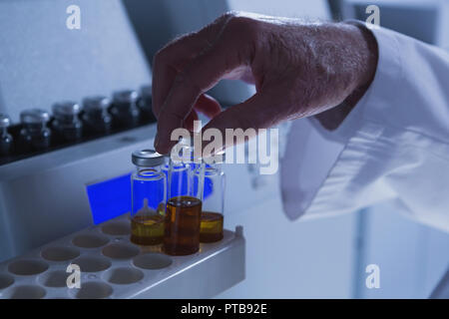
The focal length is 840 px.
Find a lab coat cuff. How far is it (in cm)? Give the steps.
Pixel: (338, 144)
Opposite edges: (290, 217), (398, 46)
Span in the image = √((398 − 290)² + (217 − 46)²) = 202 px
Physical span ≈ 16.0 cm
Depth = focal length × physical span ÷ span in the image = 840 × 16.0 ÷ 202 = 66.5 cm
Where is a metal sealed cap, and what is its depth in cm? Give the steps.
Pixel: (147, 158)
Opposite edges: (132, 157), (164, 159)
Span in the image = √((164 − 132)² + (159 − 157)²) = 32 px
Physical span ≈ 2.0 cm
Depth = focal length × physical span ÷ span in the image = 840 × 2.0 ÷ 32 = 52.5 cm
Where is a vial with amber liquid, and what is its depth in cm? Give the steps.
Pixel: (183, 202)
Opposite edges: (181, 254), (185, 141)
Span in the image = √((185 − 181)² + (254 − 141)²) = 113 px
Physical span ≈ 7.3 cm
Depth = focal length × physical span ÷ span in the image = 840 × 7.3 ÷ 113 = 54.3 cm
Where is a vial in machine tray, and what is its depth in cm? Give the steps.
Pixel: (148, 197)
Opposite edges: (147, 244), (149, 150)
Span in the image = √((149 − 147)² + (244 − 150)²) = 94 px
Physical span ≈ 6.3 cm
Depth = focal length × physical span ÷ span in the image = 840 × 6.3 ÷ 94 = 56.3 cm
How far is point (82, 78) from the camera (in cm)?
66.4
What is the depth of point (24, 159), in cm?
57.7
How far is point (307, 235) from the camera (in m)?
0.79
